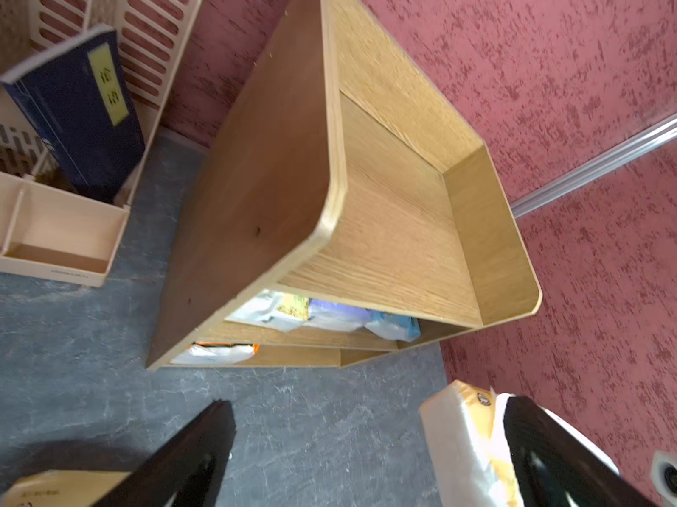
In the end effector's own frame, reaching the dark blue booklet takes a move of 320 mm to the left, 96 mm up and 278 mm forward.
